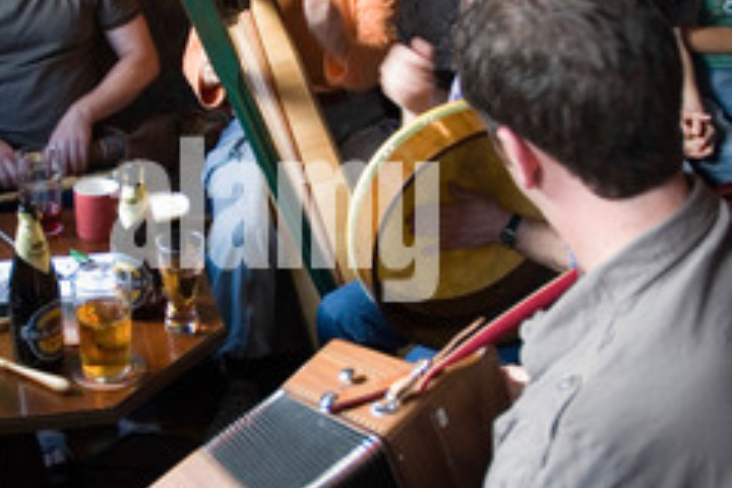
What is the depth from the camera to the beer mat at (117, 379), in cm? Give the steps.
Edges: (74, 383), (145, 367)
Real size parallel to the image plane ≈ 12.3 cm
Size in the image = √((145 − 74)² + (383 − 367)²) = 73 px
Focal length ≈ 1020 px
Distance = focal length × real size / size in the image = 1020 × 12.3 / 73 = 171.9 cm
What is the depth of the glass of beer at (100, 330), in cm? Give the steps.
Edges: (103, 259), (110, 385)
Real size parallel to the image plane ≈ 20.9 cm
Size in the image = √((110 − 103)² + (385 − 259)²) = 126 px
Distance = focal length × real size / size in the image = 1020 × 20.9 / 126 = 169.2 cm
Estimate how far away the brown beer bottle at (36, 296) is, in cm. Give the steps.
Edges: (22, 200), (43, 370)
Real size parallel to the image plane ≈ 28.9 cm
Size in the image = √((43 − 22)² + (370 − 200)²) = 171 px
Distance = focal length × real size / size in the image = 1020 × 28.9 / 171 = 172.4 cm
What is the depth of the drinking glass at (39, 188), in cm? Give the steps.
Edges: (44, 154), (44, 231)
Real size parallel to the image plane ≈ 16.3 cm
Size in the image = 231 − 154 = 77 px
Distance = focal length × real size / size in the image = 1020 × 16.3 / 77 = 215.9 cm
